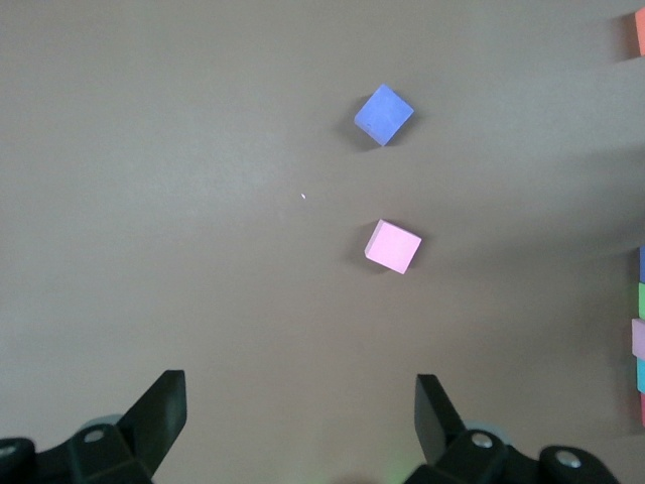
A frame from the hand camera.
the pink block at (393, 246) real width ... 6.9 cm
estimated width of the light blue block at (386, 111) ... 6.0 cm
